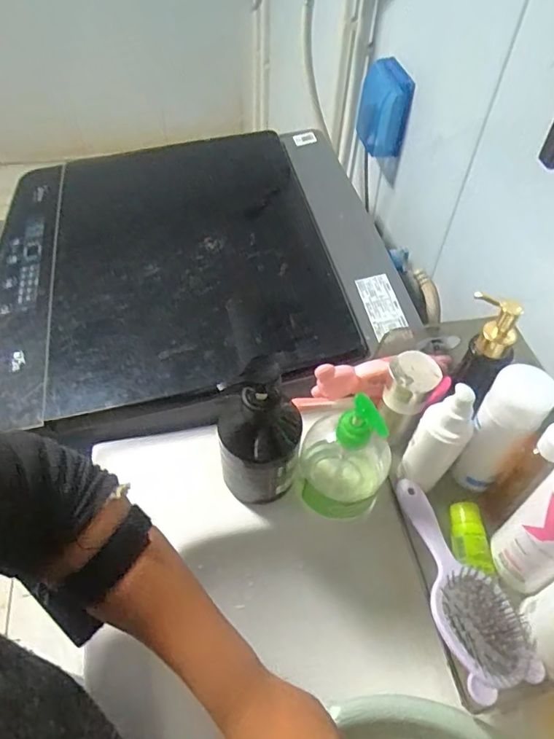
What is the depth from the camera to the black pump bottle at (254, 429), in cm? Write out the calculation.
Edge pixels: (252, 358), (271, 502)
Physical size across the line of sight ~ 13.2 cm
Apparent size = sqrt((271 - 252)**2 + (502 - 358)**2) = 145 px
Focal length ~ 510 px
Depth = focal length * physical size / apparent size = 510 * 13.2 / 145 = 46.4 cm
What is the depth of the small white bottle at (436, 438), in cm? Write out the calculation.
Edge pixels: (470, 387), (406, 479)
Physical size across the line of sight ~ 10.1 cm
Apparent size = sqrt((470 - 406)**2 + (479 - 387)**2) = 112 px
Depth = focal length * physical size / apparent size = 510 * 10.1 / 112 = 46.0 cm
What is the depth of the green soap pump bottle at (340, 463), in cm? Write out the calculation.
Edge pixels: (356, 394), (356, 517)
Physical size across the line of sight ~ 11.5 cm
Apparent size = 517 - 394 = 123 px
Depth = focal length * physical size / apparent size = 510 * 11.5 / 123 = 47.7 cm
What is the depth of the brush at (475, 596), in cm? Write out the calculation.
Edge pixels: (409, 479), (511, 688)
Physical size across the line of sight ~ 20.2 cm
Apparent size = sqrt((511 - 409)**2 + (688 - 479)**2) = 233 px
Depth = focal length * physical size / apparent size = 510 * 20.2 / 233 = 44.2 cm
